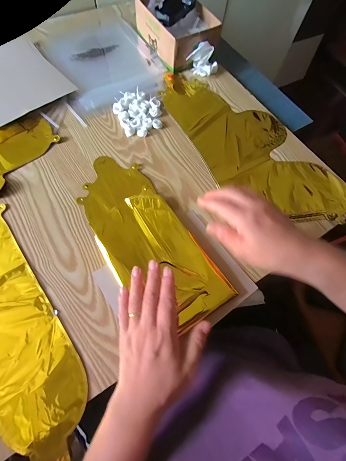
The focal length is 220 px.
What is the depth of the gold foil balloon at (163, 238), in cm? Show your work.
Endpoints: (93, 162), (211, 313)
Physical span ~ 30.6 cm
Span in pixels = sqrt((211 - 93)**2 + (313 - 162)**2) = 192 px
Distance = focal length * physical span / span in pixels = 220 * 30.6 / 192 = 35.1 cm
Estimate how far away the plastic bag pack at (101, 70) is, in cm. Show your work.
Endpoints: (38, 44), (161, 88)
Physical span ~ 30.6 cm
Span in pixels = sqrt((161 - 38)**2 + (88 - 44)**2) = 131 px
Distance = focal length * physical span / span in pixels = 220 * 30.6 / 131 = 51.4 cm
